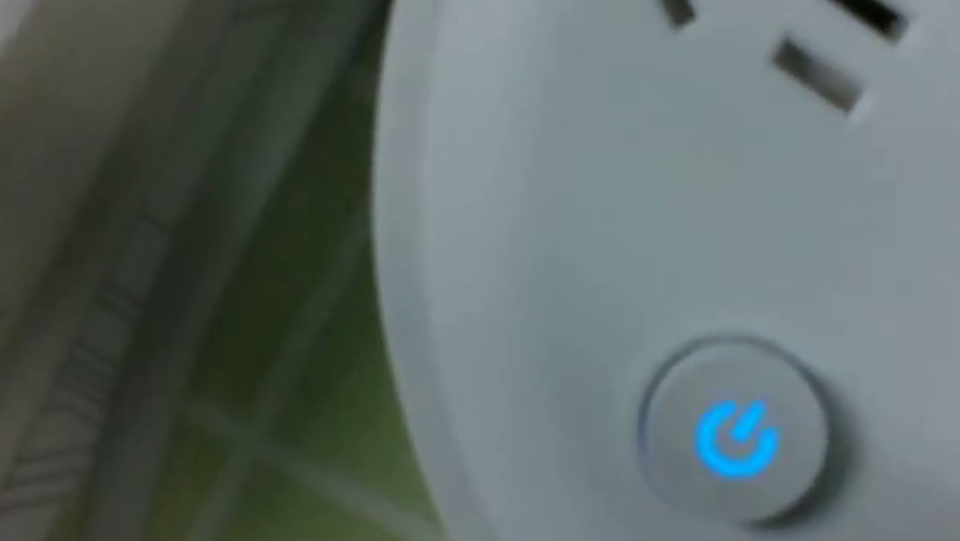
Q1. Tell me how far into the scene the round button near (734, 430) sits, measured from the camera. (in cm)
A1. about 12 cm

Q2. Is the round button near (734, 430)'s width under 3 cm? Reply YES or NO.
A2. YES

